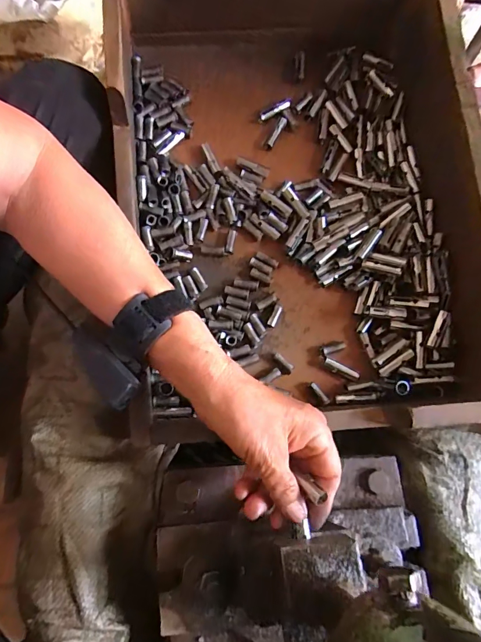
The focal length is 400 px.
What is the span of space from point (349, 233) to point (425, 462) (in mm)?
232

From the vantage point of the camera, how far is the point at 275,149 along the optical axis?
0.471m

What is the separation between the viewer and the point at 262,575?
313mm

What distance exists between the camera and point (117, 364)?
0.978 feet

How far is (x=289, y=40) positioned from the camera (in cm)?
52.7

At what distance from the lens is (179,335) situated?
0.937 ft

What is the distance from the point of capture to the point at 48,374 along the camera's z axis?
0.391m

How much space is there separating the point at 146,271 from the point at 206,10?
34.5 centimetres

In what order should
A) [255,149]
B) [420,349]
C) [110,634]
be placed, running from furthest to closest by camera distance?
[255,149]
[420,349]
[110,634]

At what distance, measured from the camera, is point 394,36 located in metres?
0.501

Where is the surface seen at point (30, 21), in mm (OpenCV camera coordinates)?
(-267, -377, 491)

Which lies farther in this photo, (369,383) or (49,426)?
(369,383)

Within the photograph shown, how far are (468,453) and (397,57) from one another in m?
0.451

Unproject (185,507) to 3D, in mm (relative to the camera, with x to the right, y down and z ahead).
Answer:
(-49, 160, 336)

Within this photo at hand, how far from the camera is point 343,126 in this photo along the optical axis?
475 mm

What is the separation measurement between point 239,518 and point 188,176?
1.128ft

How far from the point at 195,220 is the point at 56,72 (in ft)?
0.627

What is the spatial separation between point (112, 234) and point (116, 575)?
357mm

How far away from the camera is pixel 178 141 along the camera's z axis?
45.1 centimetres

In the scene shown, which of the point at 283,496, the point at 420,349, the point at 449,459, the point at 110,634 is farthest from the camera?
the point at 420,349

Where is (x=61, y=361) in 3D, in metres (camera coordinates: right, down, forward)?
(-0.184, 0.042, 0.392)

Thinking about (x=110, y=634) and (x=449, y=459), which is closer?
(x=110, y=634)

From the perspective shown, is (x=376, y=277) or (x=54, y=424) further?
(x=376, y=277)
